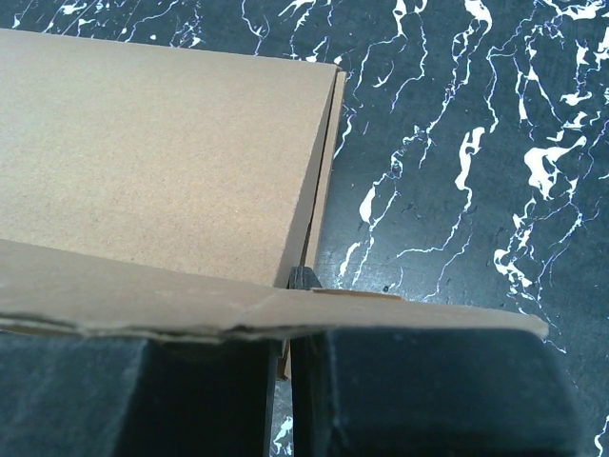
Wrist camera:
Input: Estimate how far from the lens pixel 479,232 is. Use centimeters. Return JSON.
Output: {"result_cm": 26.3}
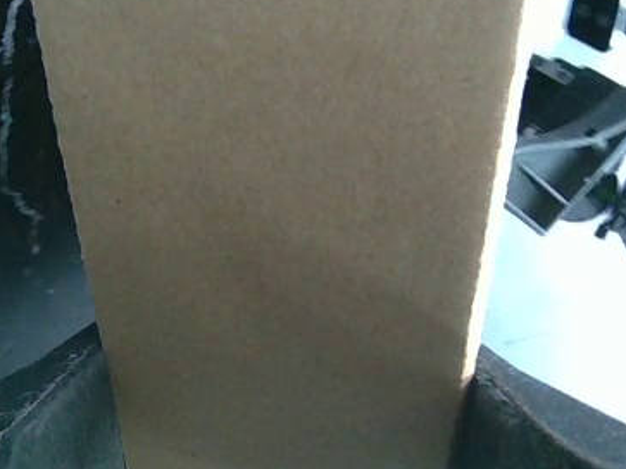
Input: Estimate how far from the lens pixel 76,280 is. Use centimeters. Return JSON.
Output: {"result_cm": 22.4}
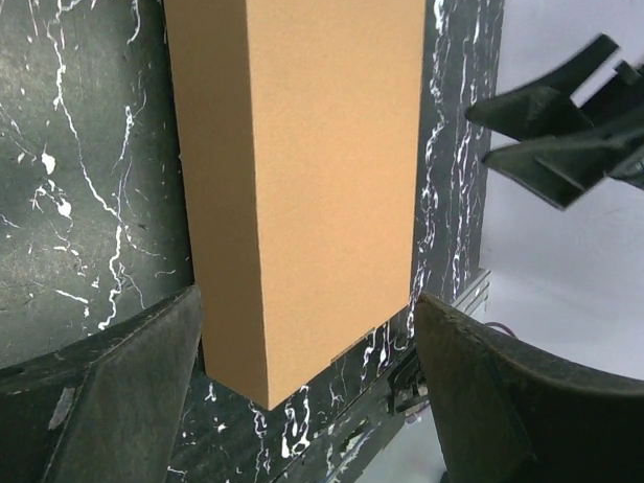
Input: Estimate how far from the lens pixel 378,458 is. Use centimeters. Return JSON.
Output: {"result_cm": 55.6}
